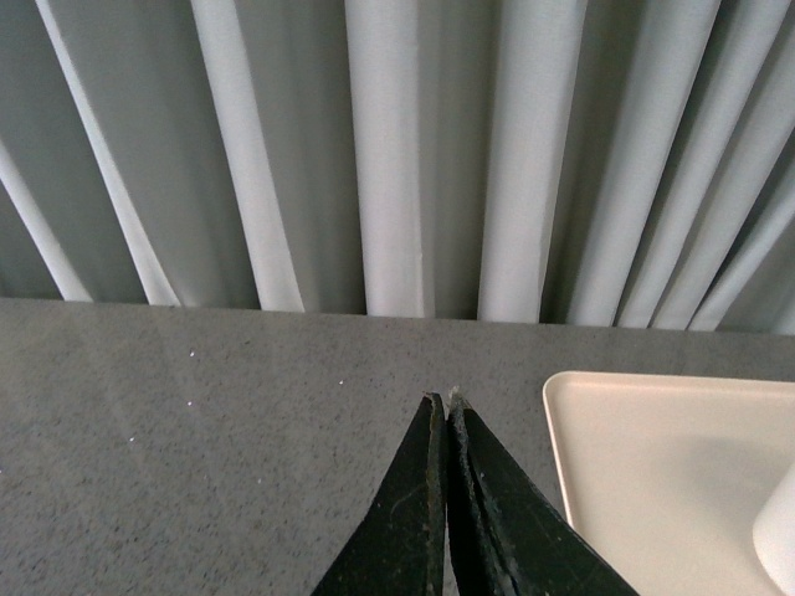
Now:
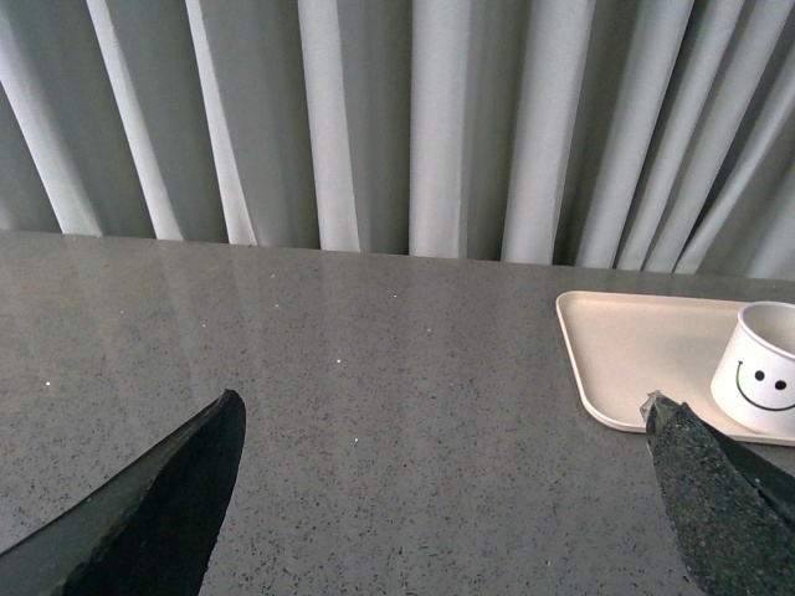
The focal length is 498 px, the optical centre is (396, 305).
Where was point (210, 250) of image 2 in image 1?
[122, 315]
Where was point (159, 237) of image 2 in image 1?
[65, 298]
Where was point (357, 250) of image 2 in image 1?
[300, 310]
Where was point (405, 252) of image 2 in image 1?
[362, 310]
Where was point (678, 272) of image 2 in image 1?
[694, 329]
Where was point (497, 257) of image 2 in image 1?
[473, 314]
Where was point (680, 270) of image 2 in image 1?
[696, 326]
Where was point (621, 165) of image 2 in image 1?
[623, 208]
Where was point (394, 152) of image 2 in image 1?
[338, 193]
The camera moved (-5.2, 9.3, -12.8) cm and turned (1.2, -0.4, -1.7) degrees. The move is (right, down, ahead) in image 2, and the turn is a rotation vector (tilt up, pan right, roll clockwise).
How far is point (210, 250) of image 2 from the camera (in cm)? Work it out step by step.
In image 1: (122, 315)
Lens distortion: small
With the camera's turn undone = (122, 315) rotated by (-1.2, 0.4, 1.7) degrees = (126, 317)
Shift in x = 126 - 210 = -84 px
Pixels from centre = 126 - 396 = -270 px
Depth = (focal length × move right - pixels from centre × move ahead) / shift = (498 × (-5.2) - (-270) × (-12.8)) / (-84) = (-2589.6 - 3456) / (-84) = -6045.6 / (-84) = 72.0 cm
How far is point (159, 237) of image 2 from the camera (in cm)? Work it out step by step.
In image 1: (65, 298)
Lens distortion: small
With the camera's turn undone = (65, 298) rotated by (-1.2, 0.4, 1.7) degrees = (70, 299)
Shift in x = 70 - 159 = -89 px
Pixels from centre = 70 - 396 = -326 px
Depth = (focal length × move right - pixels from centre × move ahead) / shift = (498 × (-5.2) - (-326) × (-12.8)) / (-89) = (-2589.6 - 4172.8) / (-89) = -6762.4 / (-89) = 76.0 cm
